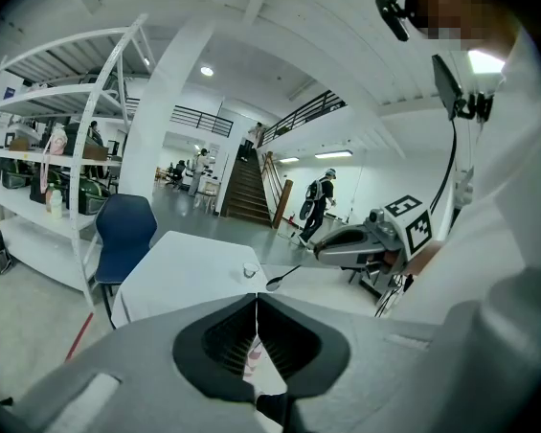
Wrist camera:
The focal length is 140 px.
Estimate, in the real 3D scene, the distance from point (228, 119) to point (218, 113). -> ~0.45 m
At what distance from the camera does the spot @ (249, 270) appear? -> It's 0.63 m away.
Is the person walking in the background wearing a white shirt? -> No, it's dark.
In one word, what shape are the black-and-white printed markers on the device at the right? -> Square
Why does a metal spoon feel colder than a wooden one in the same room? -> Metal conducts heat away from your hand faster than wood does.
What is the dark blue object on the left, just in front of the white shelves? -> It is a chair.
How much is the distance from the spot @ (249, 270) to point (391, 265)? -> They're about 0.55 m apart.
